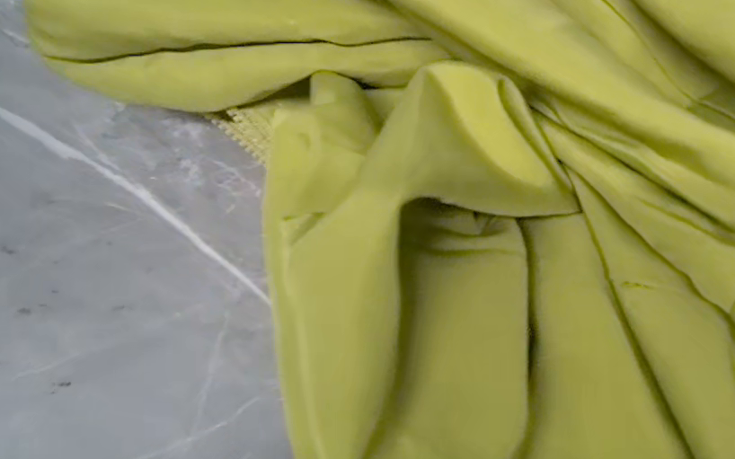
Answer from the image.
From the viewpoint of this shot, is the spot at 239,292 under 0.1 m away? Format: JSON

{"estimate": false}

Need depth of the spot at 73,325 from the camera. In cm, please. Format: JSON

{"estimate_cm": 23.8}

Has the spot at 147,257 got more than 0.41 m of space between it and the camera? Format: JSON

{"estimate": false}

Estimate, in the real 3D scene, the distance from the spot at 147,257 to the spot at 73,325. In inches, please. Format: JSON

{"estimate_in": 1.2}

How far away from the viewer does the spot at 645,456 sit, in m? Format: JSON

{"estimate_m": 0.125}

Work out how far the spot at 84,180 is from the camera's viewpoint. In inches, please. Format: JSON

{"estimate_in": 11.1}

